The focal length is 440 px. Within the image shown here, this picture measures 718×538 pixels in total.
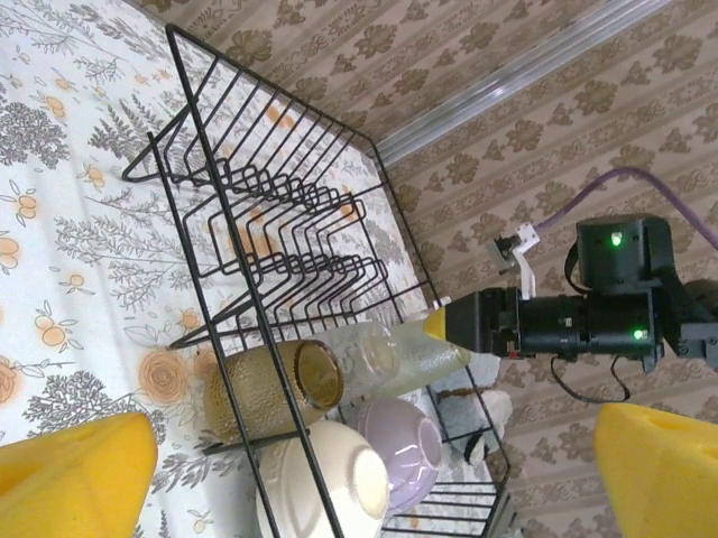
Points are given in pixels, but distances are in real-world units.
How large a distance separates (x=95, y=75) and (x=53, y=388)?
0.274 meters

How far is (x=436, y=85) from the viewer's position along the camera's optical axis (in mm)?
836

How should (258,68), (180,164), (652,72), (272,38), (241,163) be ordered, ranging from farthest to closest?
(652,72) > (258,68) > (272,38) > (241,163) > (180,164)

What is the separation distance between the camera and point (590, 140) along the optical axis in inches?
31.25

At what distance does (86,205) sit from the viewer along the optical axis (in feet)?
1.045

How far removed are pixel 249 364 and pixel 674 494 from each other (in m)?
0.262

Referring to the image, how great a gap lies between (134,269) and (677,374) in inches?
31.02

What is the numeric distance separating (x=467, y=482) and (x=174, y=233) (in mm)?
577

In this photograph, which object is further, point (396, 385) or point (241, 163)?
point (241, 163)

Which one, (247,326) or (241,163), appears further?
(241,163)

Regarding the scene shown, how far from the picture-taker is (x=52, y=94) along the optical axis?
0.331 metres

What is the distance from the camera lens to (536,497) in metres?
0.790

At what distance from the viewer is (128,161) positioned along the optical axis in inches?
14.51

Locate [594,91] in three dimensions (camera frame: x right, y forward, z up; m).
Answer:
(0.426, 0.797, 0.329)

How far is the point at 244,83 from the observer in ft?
1.958

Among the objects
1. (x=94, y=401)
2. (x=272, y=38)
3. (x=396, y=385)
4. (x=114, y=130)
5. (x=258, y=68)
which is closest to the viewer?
(x=94, y=401)

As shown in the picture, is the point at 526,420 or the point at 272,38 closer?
the point at 272,38

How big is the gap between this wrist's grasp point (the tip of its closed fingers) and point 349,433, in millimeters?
268

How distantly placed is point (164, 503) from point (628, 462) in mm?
289

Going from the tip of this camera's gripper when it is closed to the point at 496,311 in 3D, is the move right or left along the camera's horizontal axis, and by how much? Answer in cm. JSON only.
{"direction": "right", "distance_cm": 12.3}

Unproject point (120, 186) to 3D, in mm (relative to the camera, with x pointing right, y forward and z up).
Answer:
(-196, 351, 67)

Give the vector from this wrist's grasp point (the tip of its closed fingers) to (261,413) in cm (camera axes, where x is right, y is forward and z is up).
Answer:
(-6.7, 19.0, -5.9)

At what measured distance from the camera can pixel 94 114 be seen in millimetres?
357

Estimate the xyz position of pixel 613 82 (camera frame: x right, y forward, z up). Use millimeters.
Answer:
(453, 783, 340)

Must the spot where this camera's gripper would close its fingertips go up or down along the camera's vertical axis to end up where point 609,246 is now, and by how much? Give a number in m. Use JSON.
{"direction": "up", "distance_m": 0.054}

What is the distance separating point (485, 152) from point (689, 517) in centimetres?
88.8

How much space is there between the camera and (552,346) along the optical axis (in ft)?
1.303
